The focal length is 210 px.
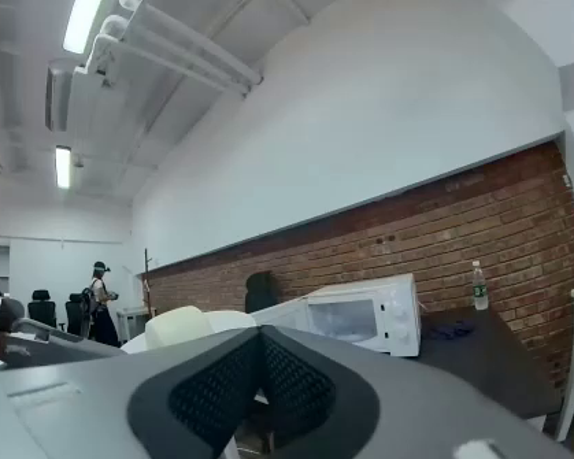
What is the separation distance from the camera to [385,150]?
3.544 feet

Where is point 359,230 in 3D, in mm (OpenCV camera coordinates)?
(461, 9, 1289)

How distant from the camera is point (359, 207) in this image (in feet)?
4.252

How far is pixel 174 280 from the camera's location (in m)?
2.815

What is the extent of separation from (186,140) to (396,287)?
2.949 meters

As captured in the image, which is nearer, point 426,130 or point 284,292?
point 426,130

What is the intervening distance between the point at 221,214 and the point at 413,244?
1.604m

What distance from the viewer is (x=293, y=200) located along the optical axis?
56.40 inches

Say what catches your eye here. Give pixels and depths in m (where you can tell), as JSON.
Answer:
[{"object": "microwave", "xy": [354, 315], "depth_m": 0.797}, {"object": "water bottle", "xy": [478, 287]}]

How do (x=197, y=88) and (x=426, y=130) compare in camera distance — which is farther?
(x=197, y=88)

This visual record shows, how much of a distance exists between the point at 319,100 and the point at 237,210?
110.8cm

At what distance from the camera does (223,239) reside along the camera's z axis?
1.880 metres

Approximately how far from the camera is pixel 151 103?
6.728 feet

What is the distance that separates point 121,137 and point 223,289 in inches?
108.97

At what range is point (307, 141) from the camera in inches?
54.60

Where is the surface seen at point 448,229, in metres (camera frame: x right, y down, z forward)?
(0.876, 0.003, 0.986)

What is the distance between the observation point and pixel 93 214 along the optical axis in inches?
137.46
